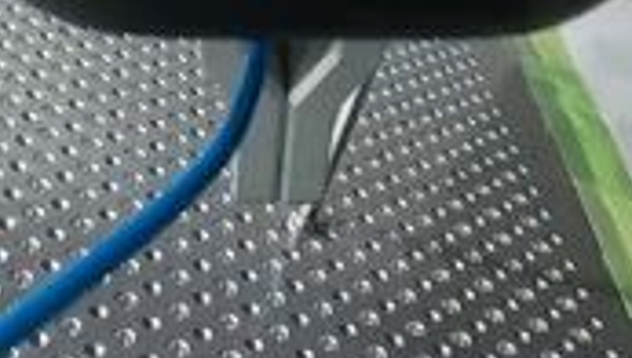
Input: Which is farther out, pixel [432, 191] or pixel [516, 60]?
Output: pixel [516, 60]
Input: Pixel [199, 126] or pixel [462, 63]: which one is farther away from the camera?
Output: pixel [462, 63]
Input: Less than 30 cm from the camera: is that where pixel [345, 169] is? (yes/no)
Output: no
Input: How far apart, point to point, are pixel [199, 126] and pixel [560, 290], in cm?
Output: 18.3
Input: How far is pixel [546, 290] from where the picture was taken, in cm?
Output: 51.9
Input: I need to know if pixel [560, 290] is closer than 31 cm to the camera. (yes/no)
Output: no
